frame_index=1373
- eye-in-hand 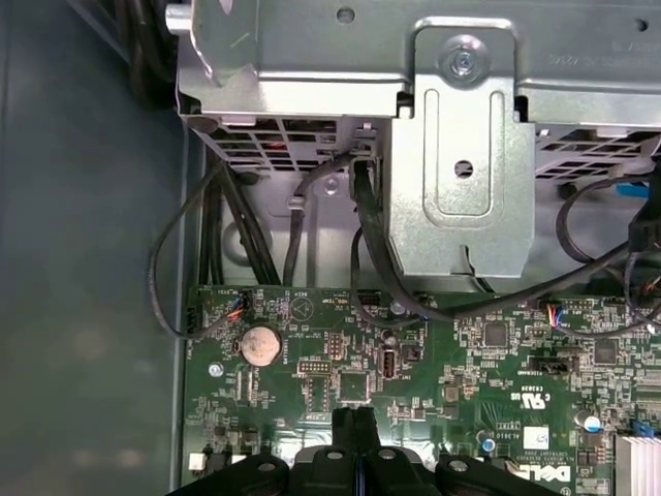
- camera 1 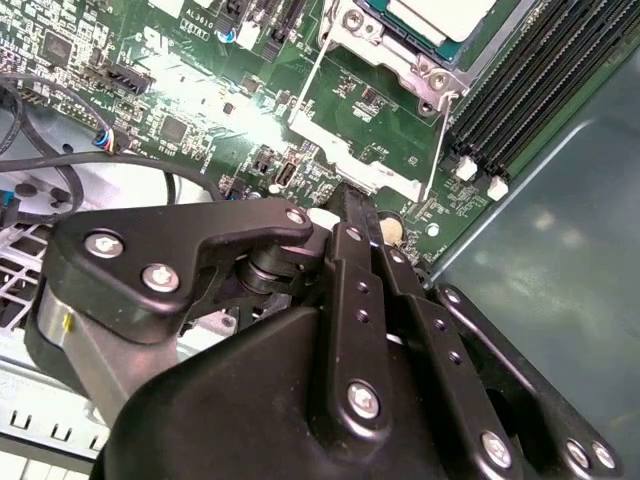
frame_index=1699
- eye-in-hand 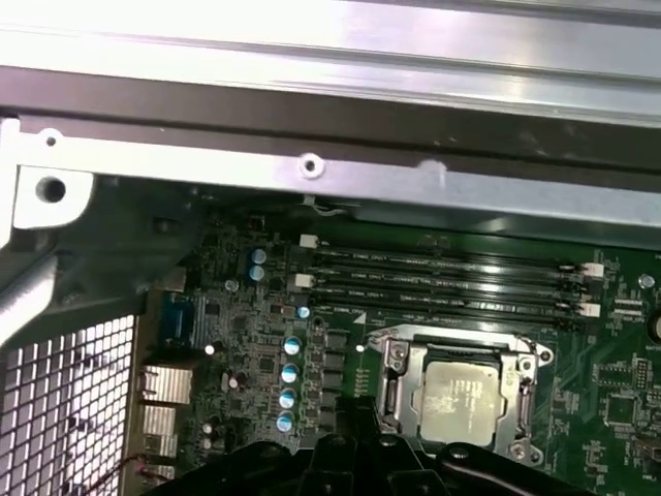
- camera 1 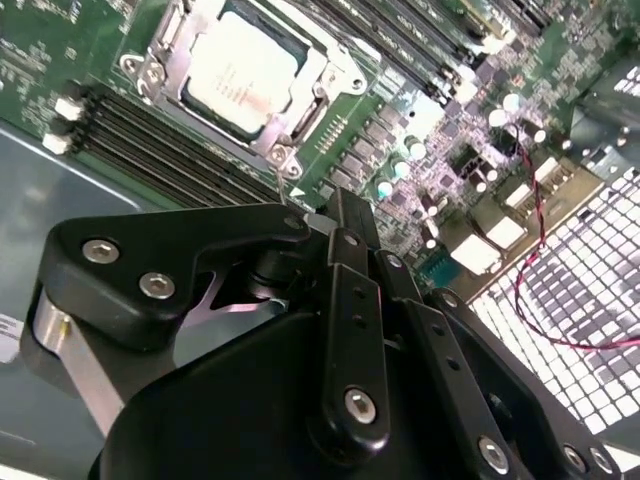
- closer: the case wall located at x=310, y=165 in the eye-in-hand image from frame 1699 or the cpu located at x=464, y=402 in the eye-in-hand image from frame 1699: The case wall
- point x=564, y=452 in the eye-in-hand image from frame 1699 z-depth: 224mm
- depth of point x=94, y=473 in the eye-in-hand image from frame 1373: 140mm
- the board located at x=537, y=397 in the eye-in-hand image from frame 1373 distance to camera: 214mm
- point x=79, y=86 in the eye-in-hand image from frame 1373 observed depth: 127mm
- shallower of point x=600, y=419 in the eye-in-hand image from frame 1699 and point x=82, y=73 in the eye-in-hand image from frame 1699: Point x=82, y=73 in the eye-in-hand image from frame 1699
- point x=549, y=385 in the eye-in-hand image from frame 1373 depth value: 214mm
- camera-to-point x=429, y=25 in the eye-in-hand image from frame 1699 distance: 245mm
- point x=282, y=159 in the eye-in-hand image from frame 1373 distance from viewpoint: 200mm
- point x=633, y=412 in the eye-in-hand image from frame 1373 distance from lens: 213mm
